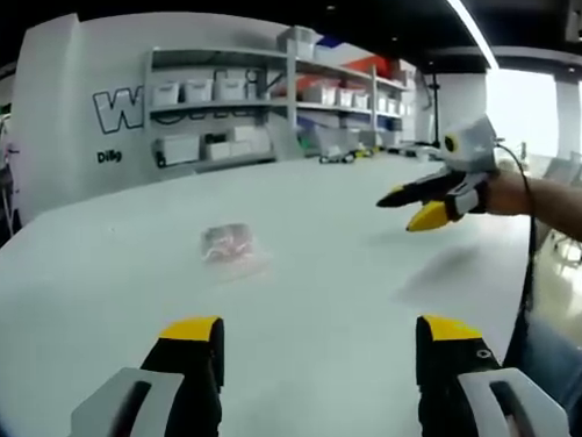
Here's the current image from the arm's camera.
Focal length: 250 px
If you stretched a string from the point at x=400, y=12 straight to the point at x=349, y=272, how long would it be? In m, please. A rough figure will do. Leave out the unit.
3.8
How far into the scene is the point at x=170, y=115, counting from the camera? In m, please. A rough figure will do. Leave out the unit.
2.2
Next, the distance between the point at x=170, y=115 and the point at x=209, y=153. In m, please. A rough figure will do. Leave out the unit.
0.7
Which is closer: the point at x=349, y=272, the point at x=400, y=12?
point at x=349, y=272
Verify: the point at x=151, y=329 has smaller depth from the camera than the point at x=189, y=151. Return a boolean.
True
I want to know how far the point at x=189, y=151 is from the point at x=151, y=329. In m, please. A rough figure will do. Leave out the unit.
2.3
